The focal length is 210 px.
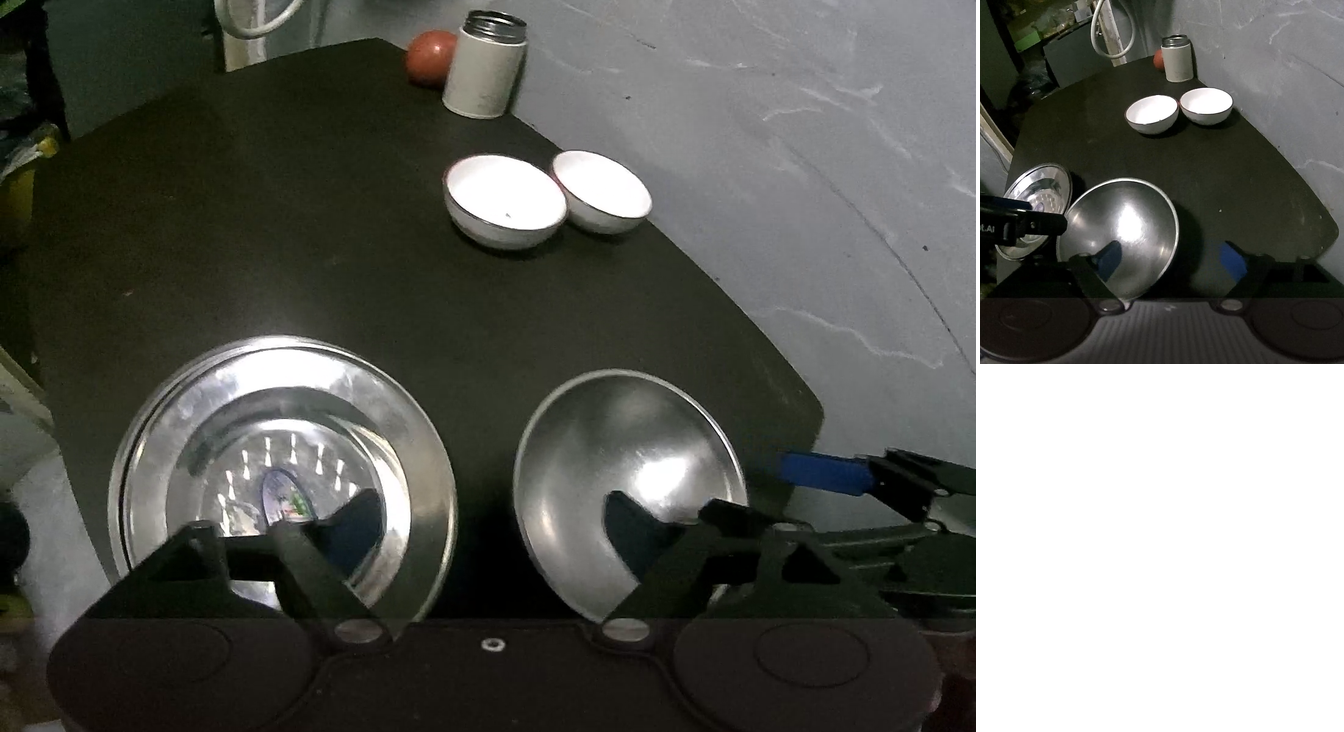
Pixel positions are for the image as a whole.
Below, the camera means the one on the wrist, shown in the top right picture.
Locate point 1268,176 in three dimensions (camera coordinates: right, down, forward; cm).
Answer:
(14.5, -0.9, 25.7)

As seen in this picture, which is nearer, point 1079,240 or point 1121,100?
point 1079,240

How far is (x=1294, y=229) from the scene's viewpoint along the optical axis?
206 mm

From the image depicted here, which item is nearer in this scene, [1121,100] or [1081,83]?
[1121,100]

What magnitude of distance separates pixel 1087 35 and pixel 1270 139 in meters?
1.177

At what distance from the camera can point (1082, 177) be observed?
0.322 meters

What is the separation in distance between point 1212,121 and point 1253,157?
0.282ft

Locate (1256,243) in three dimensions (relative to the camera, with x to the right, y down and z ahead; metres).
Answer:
(0.105, 0.068, 0.208)

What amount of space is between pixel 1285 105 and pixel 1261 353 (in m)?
0.287

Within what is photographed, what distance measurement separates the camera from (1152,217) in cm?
19.9

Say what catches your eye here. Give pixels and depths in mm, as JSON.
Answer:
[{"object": "plates", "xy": [1039, 196], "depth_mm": 302}, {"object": "white hose", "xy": [1094, 33], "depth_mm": 589}, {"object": "steel bowl", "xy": [1120, 232], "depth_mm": 208}]

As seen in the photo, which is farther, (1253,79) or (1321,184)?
(1253,79)

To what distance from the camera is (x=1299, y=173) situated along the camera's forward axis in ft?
0.838

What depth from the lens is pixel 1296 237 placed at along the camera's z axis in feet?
0.653

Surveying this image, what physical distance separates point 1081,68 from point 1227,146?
1182 mm

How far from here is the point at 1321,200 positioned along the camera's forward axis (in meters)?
0.220

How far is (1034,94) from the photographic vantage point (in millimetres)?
1457

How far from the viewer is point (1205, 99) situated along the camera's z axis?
0.345m
